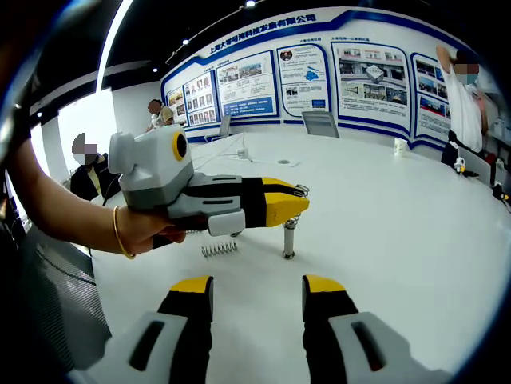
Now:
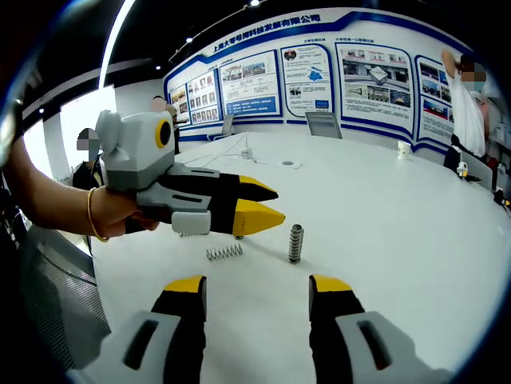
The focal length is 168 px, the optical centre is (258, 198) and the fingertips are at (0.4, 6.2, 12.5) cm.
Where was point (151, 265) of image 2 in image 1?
[150, 263]
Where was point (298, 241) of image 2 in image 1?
[291, 237]
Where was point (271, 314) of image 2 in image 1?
[267, 309]
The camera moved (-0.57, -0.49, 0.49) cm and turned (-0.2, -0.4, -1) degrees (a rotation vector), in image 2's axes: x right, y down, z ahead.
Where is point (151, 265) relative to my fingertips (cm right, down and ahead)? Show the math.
Same point in image 1: (150, 263)
Lens distortion: too large to triangulate
Depth ≈ 20.9 cm
Right of the camera ≈ -16.8 cm
Down from the camera ≈ 10.5 cm
From the fingertips = (right, down, depth) - fingertips = (-16.8, 10.5, 20.9) - (0.4, 6.2, 12.5) = (-17.2, 4.3, 8.4) cm
If I closed now, would that point be between the fingertips? no
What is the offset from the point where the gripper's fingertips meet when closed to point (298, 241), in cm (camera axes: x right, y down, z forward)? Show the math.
Same point in image 1: (291, 237)
Lens distortion: small
With the camera's turn undone = (291, 237) rotated by (0.2, 0.4, 1) degrees = (292, 237)
Parallax in x = 292 - 298 = -6 px, too small to triangulate
Depth ≈ 18.7 cm
Right of the camera ≈ 4.6 cm
Down from the camera ≈ 5.0 cm
From the fingertips = (right, down, depth) - fingertips = (4.6, 5.0, 18.7) - (0.4, 6.2, 12.5) = (4.2, -1.2, 6.2) cm
If I closed now, would that point be between the fingertips? no
